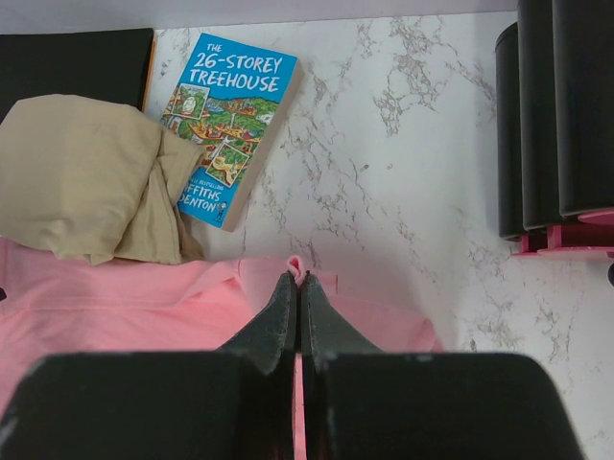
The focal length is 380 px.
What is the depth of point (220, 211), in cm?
38.4
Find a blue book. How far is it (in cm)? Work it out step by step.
Position in the image: (228, 103)
Opposite edges: (181, 211), (253, 47)
Apparent size = √((253 - 181)² + (211 - 47)²) = 179 px
Physical size ≈ 19.5 cm
Depth = focal length × physical size / apparent size = 380 × 19.5 / 179 = 41.4 cm
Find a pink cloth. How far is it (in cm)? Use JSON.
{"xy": [64, 306], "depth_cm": 41.9}
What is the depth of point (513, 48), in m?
0.323
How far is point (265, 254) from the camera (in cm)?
40.2
